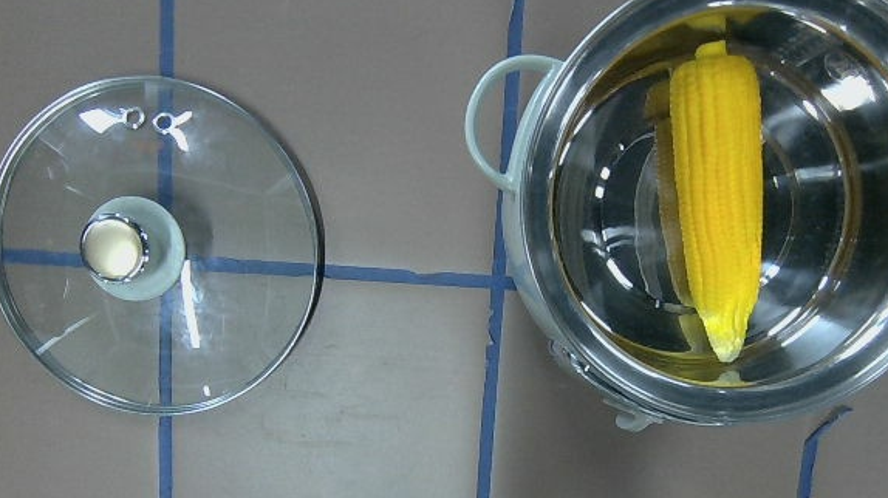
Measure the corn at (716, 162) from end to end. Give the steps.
Actual size ≈ 18.6 cm
Opposite edges: (714, 42), (721, 361)
Size in the image = √((721 - 714)² + (361 - 42)²) = 319 px
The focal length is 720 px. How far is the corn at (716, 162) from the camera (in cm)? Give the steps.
Distance from the camera = focal length · actual size / size in the image = 720 · 18.6 / 319 = 42.0 cm
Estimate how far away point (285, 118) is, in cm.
50.1
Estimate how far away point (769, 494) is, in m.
0.54
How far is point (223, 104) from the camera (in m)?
0.50
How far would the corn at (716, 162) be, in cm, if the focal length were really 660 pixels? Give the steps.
Distance from the camera = focal length · actual size / size in the image = 660 · 18.6 / 319 = 38.5 cm
